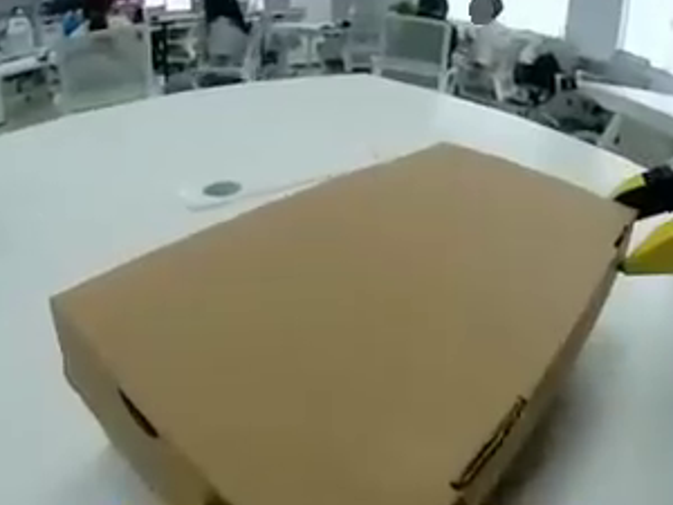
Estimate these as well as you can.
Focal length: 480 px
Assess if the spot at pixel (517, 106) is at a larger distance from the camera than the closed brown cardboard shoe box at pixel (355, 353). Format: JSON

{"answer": true}

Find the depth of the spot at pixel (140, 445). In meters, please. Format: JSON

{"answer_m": 0.134}

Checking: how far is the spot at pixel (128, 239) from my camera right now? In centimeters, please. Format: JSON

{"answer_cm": 39.1}

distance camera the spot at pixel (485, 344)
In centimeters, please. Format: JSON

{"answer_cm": 15.1}

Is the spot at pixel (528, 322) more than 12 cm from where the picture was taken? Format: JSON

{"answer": true}

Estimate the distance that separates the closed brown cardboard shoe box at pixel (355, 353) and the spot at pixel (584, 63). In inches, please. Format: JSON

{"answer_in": 210.8}

